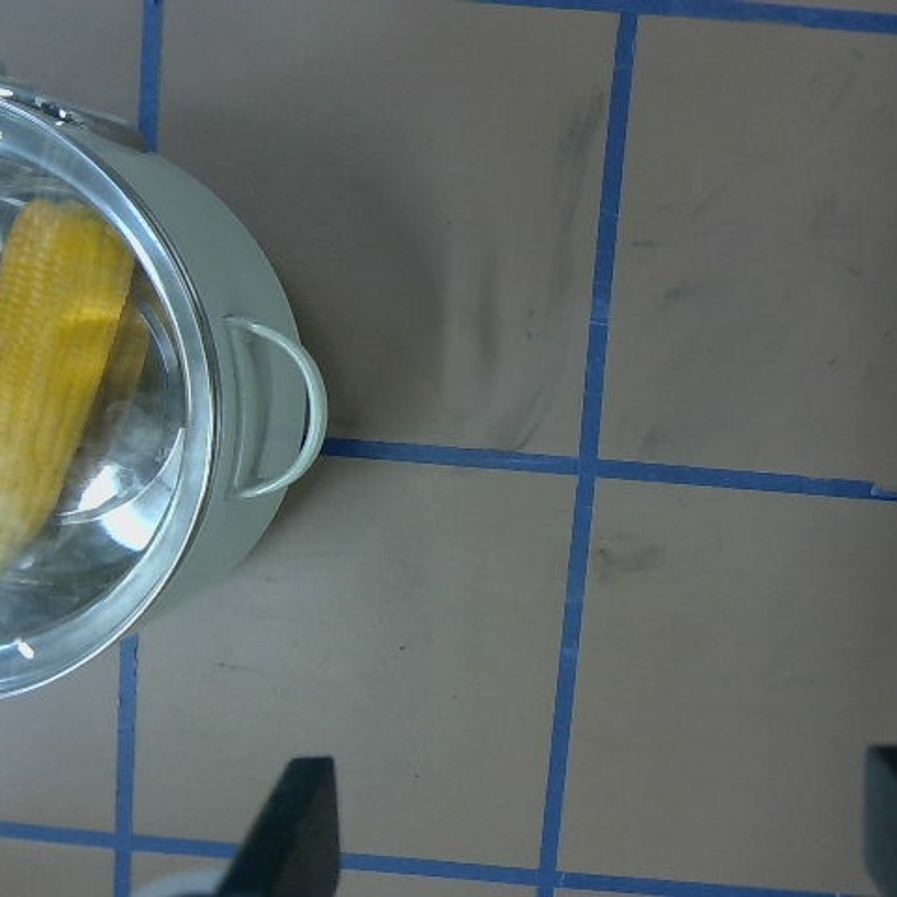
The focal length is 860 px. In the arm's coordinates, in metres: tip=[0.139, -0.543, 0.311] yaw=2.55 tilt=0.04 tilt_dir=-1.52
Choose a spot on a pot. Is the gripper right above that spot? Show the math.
Pot: at (70, 524)
Spot straight below the gripper: (566, 519)
Error right in the picture: about -0.231 m
Error up in the picture: about 0.011 m
Picture right, in the arm's axes = (cos(yaw), sin(yaw)) = (cos(2.55), sin(2.55)) = (-0.830, 0.558)
Picture up, in the arm's axes = (-sin(yaw), cos(yaw)) = (-0.558, -0.830)
Move = error right * picture right + error up * picture up = -0.231 * (-0.830, 0.558) + 0.011 * (-0.558, -0.830) = (0.186, -0.138) m
New position = tip + move = (0.139, -0.543) + (0.186, -0.138) = (0.325, -0.681) m
Distance to move = sqrt(0.186^2 + (-0.138)^2) = 0.232 m
Lined up (within 0.02 m)? 0.232 >= 0.02, so no
